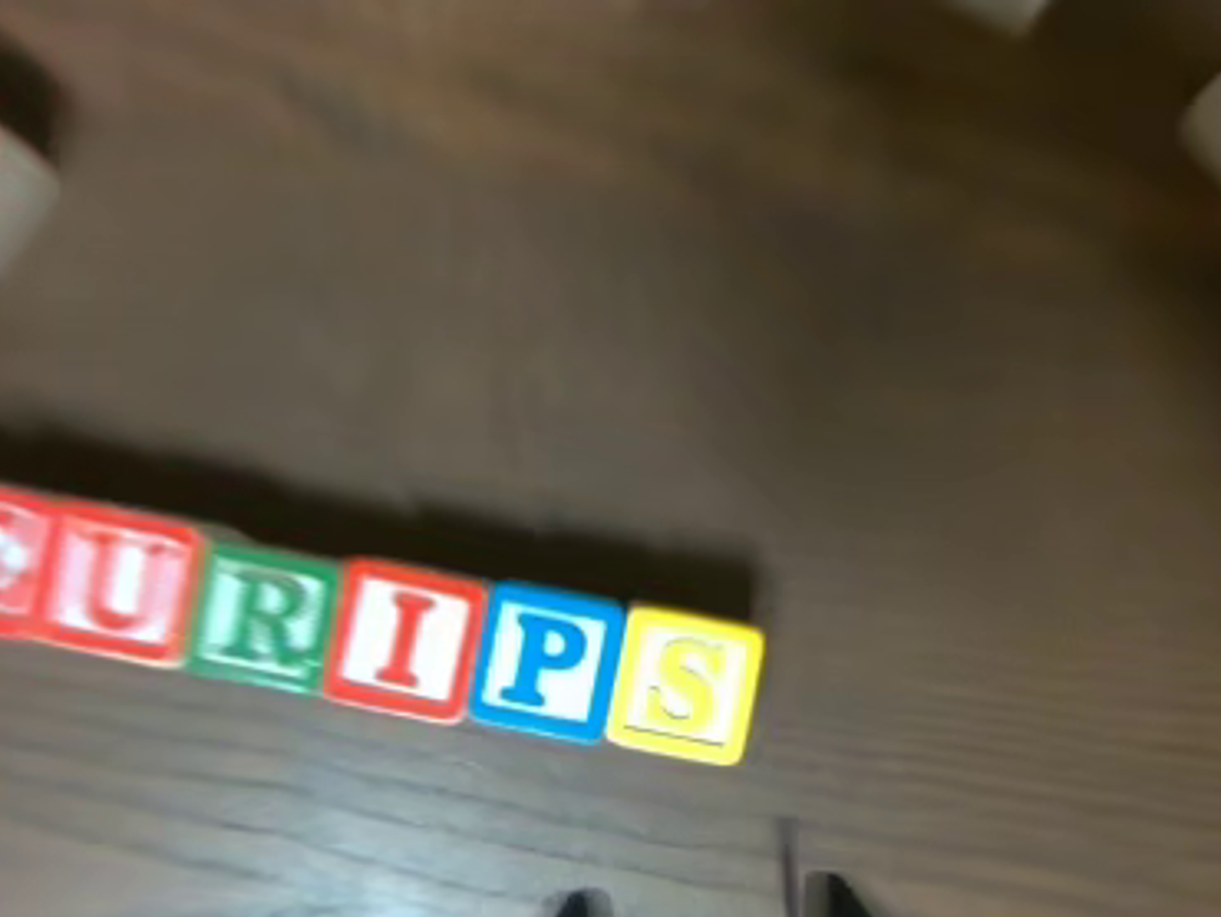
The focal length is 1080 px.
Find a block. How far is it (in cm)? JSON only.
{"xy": [688, 658], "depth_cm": 22.7}
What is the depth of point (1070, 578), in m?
0.264
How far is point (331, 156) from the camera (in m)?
0.248
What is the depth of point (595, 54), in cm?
25.2
